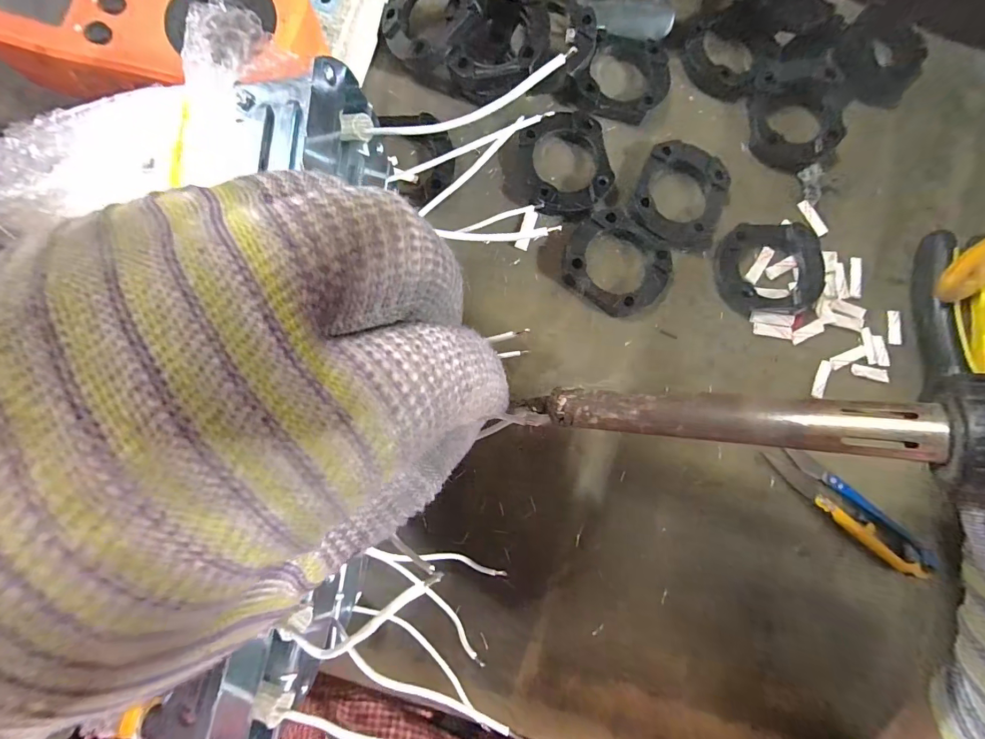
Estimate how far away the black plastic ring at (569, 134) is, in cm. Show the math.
Edges: (567, 112), (567, 220)
Physical size: about 6.1 cm
Apparent size = 220 - 112 = 108 px
Focal length: about 420 px
Depth = focal length * physical size / apparent size = 420 * 6.1 / 108 = 23.7 cm
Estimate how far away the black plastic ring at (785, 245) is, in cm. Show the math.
Edges: (715, 270), (825, 270)
Physical size: about 6.2 cm
Apparent size = 825 - 715 = 110 px
Depth = focal length * physical size / apparent size = 420 * 6.2 / 110 = 23.7 cm
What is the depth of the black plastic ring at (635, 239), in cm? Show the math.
Edges: (573, 229), (659, 298)
Physical size: about 6.2 cm
Apparent size = sqrt((659 - 573)^2 + (298 - 229)^2) = 110 px
Depth = focal length * physical size / apparent size = 420 * 6.2 / 110 = 23.7 cm
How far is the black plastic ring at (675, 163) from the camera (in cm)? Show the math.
Edges: (702, 149), (667, 245)
Physical size: about 5.8 cm
Apparent size = sqrt((702 - 667)^2 + (245 - 149)^2) = 102 px
Depth = focal length * physical size / apparent size = 420 * 5.8 / 102 = 23.9 cm
